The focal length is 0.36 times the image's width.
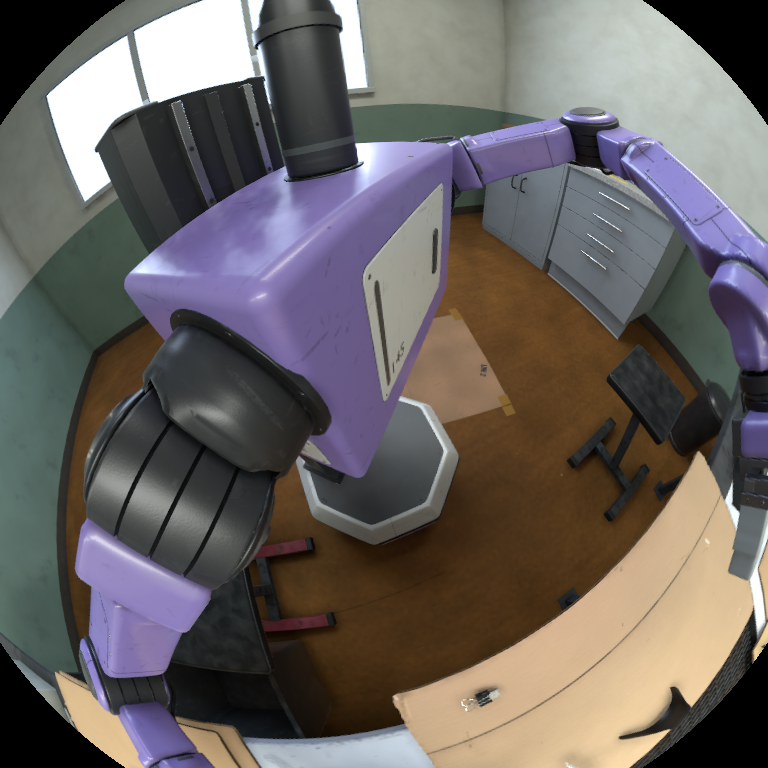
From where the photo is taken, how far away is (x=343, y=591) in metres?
0.78

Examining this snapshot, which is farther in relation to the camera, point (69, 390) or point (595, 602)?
point (69, 390)

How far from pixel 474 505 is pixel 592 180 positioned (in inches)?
68.66

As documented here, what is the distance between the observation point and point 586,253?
1.23 metres

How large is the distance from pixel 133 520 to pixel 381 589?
0.95 metres

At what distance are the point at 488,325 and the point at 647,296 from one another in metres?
1.03

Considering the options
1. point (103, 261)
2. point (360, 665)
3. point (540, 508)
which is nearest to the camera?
point (360, 665)

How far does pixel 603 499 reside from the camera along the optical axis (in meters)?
0.84

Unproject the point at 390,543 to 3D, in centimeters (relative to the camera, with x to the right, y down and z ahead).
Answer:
(2.3, 55.9, 86.9)

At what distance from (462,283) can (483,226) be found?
0.96 meters

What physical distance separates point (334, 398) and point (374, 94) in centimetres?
229.6

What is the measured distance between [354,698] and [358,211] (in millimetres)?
1249

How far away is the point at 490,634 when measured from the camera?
63.2 cm

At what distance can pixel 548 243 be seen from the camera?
1517 millimetres

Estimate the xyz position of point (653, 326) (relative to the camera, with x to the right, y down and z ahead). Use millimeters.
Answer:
(1879, -401, 1269)

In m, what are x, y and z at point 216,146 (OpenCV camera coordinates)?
(-0.165, -0.234, 0.168)

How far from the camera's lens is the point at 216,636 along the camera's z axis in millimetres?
357

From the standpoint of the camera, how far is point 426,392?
120.4cm

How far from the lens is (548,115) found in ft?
3.75

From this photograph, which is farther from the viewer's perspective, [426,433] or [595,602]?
[426,433]

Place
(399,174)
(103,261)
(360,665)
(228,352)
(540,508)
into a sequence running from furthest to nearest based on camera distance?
(103,261) > (540,508) > (360,665) > (399,174) > (228,352)

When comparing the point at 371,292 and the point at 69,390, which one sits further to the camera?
the point at 69,390

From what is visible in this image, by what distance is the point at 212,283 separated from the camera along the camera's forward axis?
0.10 m
